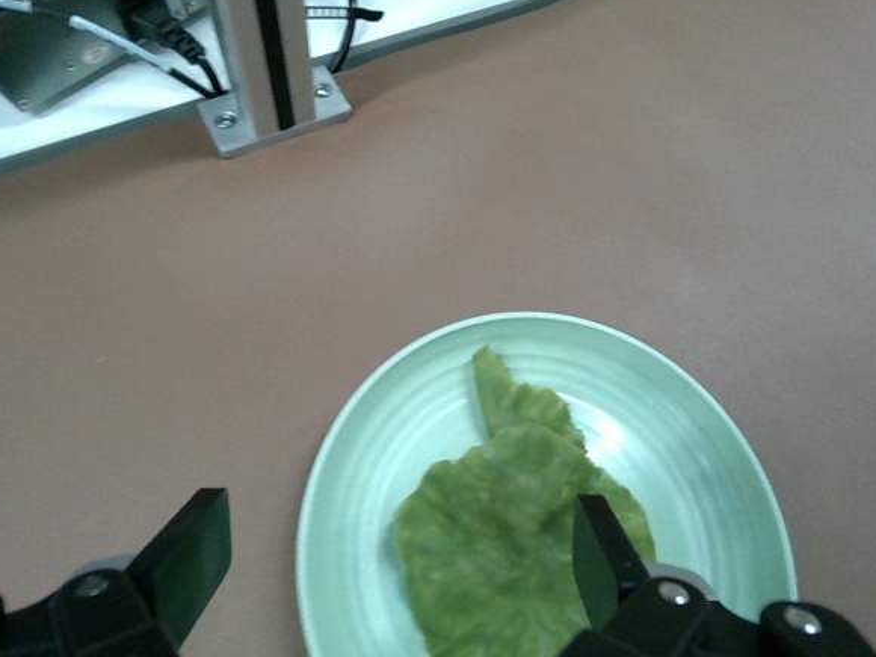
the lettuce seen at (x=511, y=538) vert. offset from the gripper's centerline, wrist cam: 42 mm down.
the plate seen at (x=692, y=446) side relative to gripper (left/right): Right.
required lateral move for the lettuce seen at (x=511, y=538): Right.
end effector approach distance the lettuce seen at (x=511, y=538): 72 mm.
